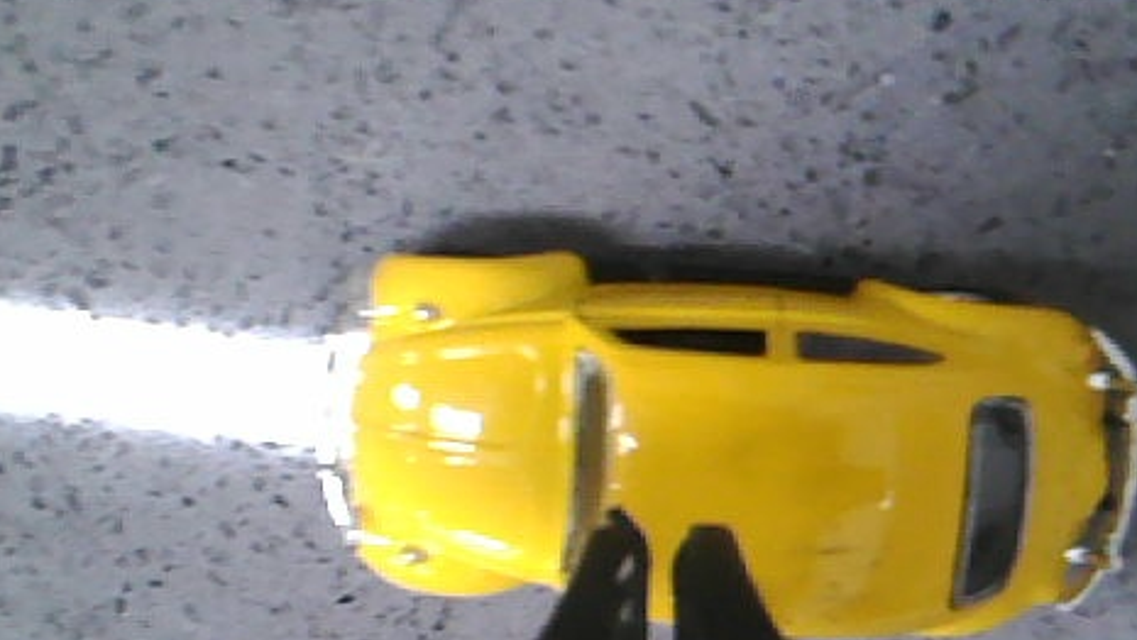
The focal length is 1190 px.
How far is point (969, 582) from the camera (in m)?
0.147
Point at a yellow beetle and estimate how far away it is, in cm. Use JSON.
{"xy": [915, 460], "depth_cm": 14.2}
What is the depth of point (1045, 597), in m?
0.157
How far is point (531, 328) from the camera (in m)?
0.154
